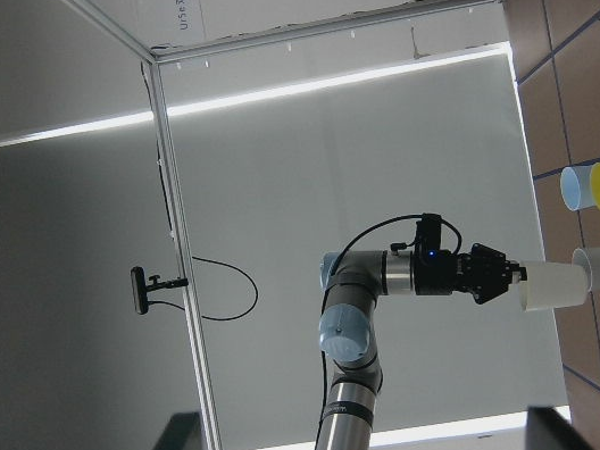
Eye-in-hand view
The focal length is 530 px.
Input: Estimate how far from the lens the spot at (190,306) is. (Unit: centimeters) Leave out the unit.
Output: 141
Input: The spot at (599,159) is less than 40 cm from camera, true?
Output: no
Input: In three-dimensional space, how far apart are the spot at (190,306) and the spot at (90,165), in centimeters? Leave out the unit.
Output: 157
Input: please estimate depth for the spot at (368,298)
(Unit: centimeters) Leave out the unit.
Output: 73
